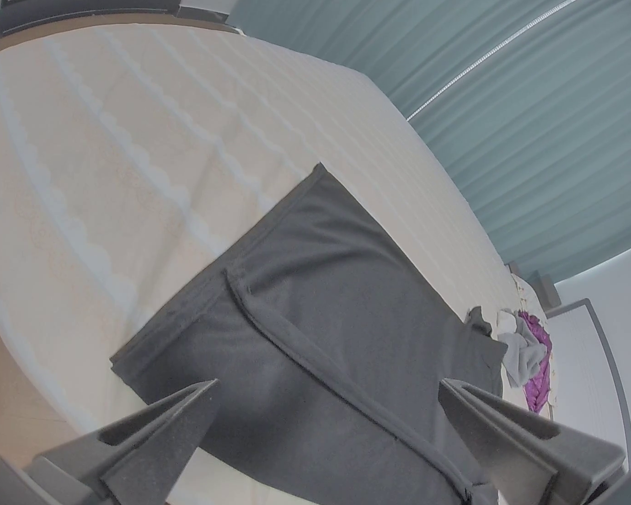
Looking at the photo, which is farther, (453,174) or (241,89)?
(453,174)

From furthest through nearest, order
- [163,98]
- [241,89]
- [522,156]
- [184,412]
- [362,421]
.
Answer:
1. [522,156]
2. [241,89]
3. [163,98]
4. [362,421]
5. [184,412]

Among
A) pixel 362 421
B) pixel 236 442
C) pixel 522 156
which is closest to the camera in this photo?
pixel 236 442

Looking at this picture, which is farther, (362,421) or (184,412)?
(362,421)

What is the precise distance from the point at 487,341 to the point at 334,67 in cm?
100.3

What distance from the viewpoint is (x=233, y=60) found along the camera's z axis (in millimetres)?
341

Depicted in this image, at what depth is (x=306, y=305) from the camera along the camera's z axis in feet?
0.660

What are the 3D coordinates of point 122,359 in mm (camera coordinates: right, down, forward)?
(-110, 58, 105)

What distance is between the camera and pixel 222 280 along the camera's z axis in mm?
166

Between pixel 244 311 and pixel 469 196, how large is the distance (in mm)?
1742

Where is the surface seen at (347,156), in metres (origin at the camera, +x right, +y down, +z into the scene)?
(0.054, -0.169, 0.403)

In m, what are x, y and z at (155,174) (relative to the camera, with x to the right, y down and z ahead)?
(-0.131, -0.065, 0.171)

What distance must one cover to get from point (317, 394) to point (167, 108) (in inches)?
12.23

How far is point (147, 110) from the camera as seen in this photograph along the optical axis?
193mm

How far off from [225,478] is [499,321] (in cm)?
75.7

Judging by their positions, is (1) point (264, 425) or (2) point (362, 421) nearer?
(1) point (264, 425)

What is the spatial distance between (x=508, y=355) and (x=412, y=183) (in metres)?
0.541

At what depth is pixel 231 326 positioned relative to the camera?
0.504 feet

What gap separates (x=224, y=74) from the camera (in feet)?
0.993

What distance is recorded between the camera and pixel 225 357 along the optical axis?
0.464 ft

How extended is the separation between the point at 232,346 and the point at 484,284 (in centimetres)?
79.2

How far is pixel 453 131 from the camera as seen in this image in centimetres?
127.4

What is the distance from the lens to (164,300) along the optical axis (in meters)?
0.140
